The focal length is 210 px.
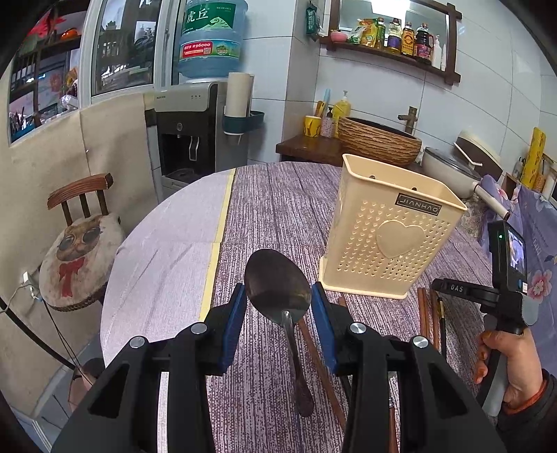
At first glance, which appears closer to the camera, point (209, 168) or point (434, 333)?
point (434, 333)

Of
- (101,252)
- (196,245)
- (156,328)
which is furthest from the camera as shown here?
(101,252)

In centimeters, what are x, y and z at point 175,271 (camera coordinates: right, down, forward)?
(-13.7, 4.9, 25.6)

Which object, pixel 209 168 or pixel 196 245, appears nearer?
pixel 196 245

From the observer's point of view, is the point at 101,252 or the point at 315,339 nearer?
the point at 315,339

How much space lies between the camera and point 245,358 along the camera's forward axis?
0.183m

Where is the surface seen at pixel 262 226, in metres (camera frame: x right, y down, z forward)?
(-0.027, -0.013, 0.353)

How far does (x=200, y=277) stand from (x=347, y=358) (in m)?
0.229

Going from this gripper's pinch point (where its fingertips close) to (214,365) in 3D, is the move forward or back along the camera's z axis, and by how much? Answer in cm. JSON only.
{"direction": "back", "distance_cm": 7.0}

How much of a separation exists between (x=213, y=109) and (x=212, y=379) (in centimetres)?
74.1

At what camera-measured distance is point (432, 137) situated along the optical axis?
0.849 metres

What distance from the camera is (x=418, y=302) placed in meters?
0.245

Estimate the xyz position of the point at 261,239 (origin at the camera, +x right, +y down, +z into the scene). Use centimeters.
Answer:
(-2.7, 0.8, 32.7)

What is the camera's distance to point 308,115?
100.3cm

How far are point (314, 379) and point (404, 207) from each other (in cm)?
18.4

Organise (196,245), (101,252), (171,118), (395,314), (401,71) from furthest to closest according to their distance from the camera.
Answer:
(401,71)
(171,118)
(101,252)
(196,245)
(395,314)

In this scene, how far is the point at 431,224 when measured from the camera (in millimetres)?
177

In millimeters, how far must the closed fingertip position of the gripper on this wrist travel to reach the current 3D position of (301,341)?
108

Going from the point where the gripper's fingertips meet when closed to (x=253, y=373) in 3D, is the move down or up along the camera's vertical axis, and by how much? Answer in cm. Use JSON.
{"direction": "down", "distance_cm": 9.7}

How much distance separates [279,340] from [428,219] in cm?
19.6

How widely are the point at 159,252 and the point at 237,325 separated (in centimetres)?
24.5

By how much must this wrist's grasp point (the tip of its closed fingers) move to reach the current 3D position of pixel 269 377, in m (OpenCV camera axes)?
(-0.009, 0.100, 0.038)

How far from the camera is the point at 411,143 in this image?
639 mm

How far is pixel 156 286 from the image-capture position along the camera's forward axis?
23.2 cm

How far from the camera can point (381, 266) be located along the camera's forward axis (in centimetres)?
22.5

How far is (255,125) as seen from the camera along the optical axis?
745mm

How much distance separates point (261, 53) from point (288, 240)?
0.827m
